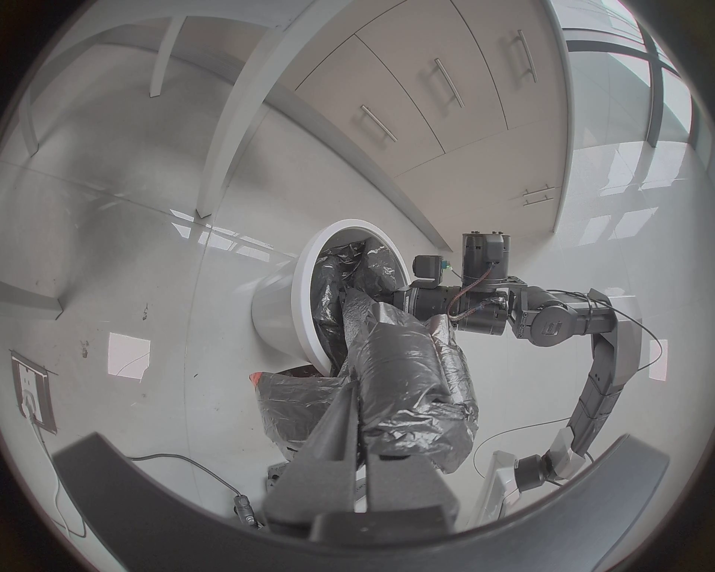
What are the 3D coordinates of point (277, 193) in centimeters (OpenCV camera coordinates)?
(-20.1, -23.7, 43.9)

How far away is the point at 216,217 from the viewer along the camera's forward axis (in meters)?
0.324

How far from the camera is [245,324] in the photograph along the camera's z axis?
0.347 m

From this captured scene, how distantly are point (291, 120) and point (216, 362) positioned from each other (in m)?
0.710

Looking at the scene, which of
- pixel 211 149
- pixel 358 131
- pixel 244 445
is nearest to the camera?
pixel 211 149

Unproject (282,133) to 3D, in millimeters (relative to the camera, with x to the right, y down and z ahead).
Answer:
(-223, -457, 460)

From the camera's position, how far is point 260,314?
1.032 feet

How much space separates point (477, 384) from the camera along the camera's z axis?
3.022ft

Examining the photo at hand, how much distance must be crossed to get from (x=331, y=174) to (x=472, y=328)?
0.628 meters

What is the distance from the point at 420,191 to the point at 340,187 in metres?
0.338

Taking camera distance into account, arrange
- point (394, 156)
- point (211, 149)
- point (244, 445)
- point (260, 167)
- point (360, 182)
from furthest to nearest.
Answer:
point (360, 182) > point (394, 156) > point (260, 167) > point (244, 445) > point (211, 149)

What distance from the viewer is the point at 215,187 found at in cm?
23.6

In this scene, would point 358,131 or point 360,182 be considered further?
point 360,182

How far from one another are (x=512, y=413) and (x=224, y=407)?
1.253 meters

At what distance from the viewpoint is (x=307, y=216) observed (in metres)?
0.502

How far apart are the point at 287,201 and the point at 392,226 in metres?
0.531

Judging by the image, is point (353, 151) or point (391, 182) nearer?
point (353, 151)

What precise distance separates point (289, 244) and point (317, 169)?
0.292 metres

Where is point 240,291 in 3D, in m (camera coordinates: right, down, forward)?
(-0.233, 0.009, 0.347)

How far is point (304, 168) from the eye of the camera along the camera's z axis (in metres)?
0.512

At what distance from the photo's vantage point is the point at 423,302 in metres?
0.233

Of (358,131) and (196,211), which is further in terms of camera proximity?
(358,131)

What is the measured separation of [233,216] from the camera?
35.2 cm
